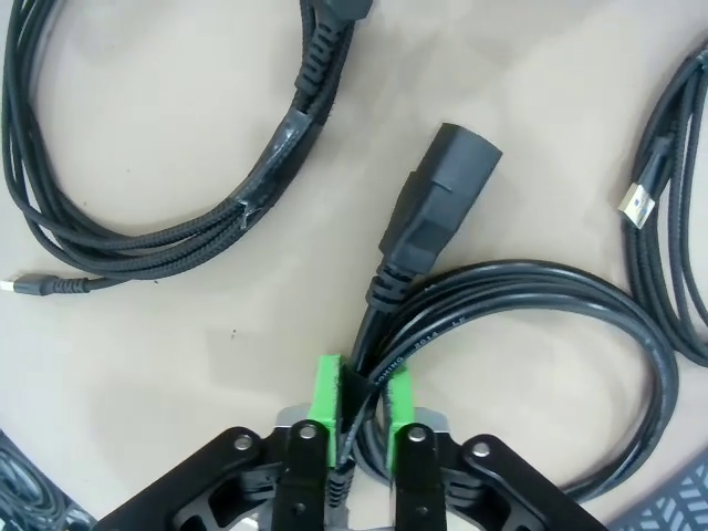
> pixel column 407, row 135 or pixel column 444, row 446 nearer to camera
pixel column 444, row 446
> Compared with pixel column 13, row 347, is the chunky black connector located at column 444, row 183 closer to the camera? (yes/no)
yes
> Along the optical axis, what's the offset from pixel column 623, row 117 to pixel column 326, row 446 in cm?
-2.0 centimetres
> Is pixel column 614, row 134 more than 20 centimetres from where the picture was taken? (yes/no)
no
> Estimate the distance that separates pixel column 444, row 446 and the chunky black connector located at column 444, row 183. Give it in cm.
7.0 centimetres
